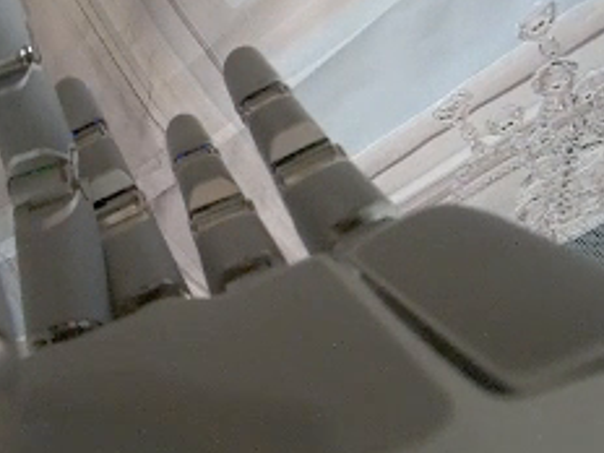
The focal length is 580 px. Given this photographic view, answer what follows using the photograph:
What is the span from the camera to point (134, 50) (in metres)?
0.34

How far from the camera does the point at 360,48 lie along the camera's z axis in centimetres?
35.8

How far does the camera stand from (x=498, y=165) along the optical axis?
1.457 feet

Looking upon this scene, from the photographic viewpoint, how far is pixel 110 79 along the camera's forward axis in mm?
352

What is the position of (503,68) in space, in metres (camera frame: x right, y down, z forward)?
(0.108, -0.086, 0.396)

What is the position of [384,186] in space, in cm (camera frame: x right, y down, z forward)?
(4.7, -2.6, 43.0)

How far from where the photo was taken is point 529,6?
14.70 inches

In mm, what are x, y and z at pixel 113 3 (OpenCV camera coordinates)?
(-109, -123, 328)

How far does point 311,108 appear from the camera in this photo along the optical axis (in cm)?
37.6

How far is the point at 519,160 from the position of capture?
1.462ft

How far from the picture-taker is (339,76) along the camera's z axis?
366 millimetres

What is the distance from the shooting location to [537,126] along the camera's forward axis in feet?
1.42

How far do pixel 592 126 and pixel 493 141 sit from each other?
0.06 m

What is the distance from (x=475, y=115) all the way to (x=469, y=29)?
57mm
